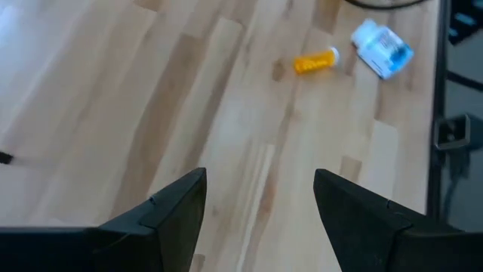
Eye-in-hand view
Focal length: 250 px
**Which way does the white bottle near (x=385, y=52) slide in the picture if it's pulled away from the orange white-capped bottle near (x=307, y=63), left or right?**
right

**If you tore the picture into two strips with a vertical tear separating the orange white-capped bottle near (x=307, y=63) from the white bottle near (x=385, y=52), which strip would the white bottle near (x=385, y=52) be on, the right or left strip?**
right

